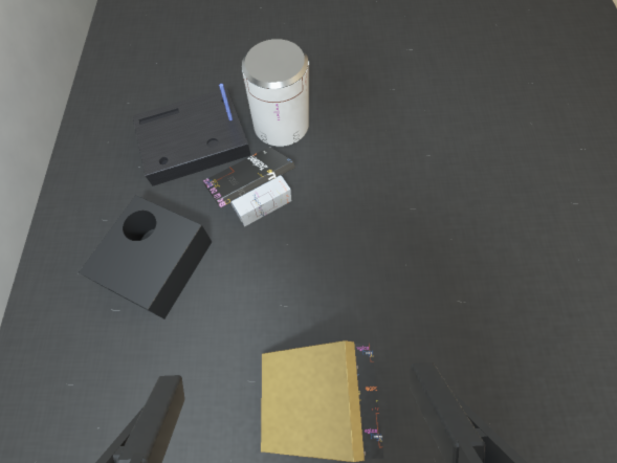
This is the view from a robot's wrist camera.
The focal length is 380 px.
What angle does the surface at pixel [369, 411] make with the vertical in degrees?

90 degrees

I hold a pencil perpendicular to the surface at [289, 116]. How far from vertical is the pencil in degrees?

90 degrees

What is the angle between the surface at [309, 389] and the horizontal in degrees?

44 degrees

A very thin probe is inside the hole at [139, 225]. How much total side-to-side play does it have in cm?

4 centimetres

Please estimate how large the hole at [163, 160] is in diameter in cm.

1 centimetre

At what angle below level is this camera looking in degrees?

66 degrees

